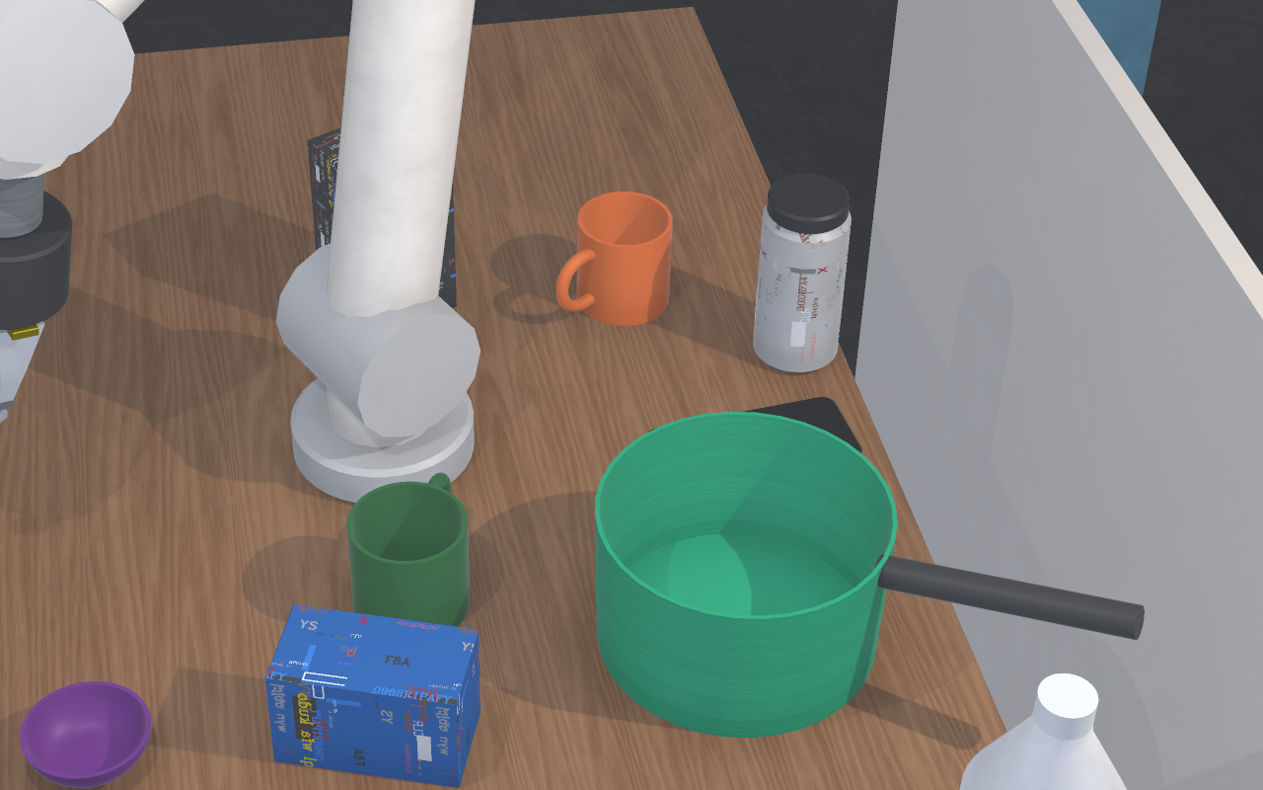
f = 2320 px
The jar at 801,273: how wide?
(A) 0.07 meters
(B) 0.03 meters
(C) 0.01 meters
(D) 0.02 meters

A

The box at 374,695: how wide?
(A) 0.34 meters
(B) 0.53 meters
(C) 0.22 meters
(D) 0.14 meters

D

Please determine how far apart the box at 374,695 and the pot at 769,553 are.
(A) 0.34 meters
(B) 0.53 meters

A

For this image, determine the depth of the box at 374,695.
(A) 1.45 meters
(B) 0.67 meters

A

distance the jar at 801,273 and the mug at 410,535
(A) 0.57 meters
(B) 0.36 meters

B

